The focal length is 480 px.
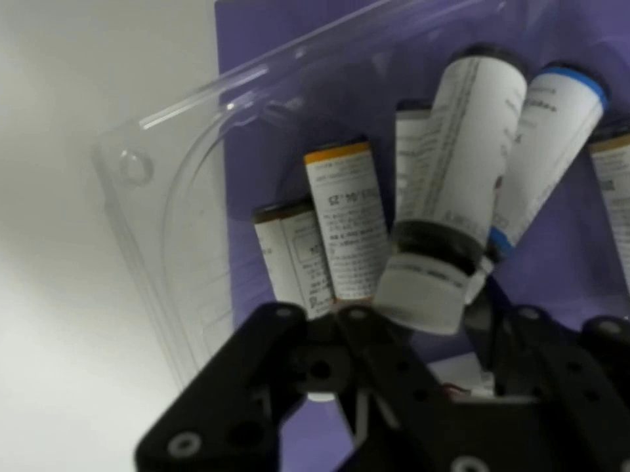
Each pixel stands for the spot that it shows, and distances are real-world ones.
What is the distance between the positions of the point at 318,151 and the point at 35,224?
0.162 meters

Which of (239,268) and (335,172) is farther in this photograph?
(239,268)

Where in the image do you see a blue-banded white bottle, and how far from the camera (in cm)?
[550,144], 14.0 cm

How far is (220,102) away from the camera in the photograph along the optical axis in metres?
0.201

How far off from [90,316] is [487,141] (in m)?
0.208

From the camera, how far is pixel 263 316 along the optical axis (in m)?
0.123

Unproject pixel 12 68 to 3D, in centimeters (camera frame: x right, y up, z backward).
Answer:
(-13.8, 7.7, -23.3)

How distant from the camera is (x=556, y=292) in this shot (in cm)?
17.1

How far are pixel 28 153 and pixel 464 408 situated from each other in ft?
0.775

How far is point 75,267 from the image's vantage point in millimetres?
245

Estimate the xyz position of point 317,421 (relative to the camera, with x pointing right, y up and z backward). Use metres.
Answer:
(0.001, -0.045, -0.117)

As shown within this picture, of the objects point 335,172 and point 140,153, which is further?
point 140,153

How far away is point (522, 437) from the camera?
8.4cm

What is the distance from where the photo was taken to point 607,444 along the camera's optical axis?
71 millimetres

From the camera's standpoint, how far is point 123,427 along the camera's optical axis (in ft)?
0.838

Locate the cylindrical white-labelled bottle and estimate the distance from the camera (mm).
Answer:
[454,177], 131 mm

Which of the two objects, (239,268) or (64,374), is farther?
(64,374)

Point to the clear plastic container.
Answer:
(205, 95)

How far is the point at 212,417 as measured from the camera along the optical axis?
0.089 m

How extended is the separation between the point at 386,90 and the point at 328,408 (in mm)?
114
